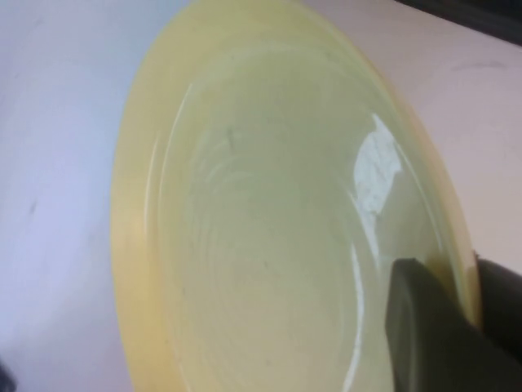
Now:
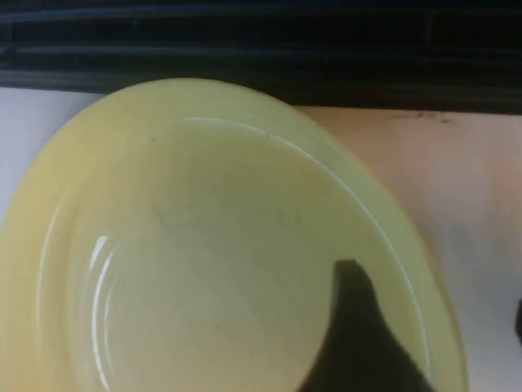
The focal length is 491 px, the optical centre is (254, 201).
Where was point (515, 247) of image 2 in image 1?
out of view
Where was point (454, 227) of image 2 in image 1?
out of view
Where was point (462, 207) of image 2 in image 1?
out of view
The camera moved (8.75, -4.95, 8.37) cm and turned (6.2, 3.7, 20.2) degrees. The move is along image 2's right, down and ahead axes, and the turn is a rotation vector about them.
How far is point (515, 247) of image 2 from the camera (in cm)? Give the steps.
In image 1: out of view, so can't triangulate
Estimated depth ≈ 14.4 cm
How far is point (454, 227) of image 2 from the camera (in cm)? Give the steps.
In image 1: out of view, so can't triangulate
Estimated depth ≈ 15.2 cm
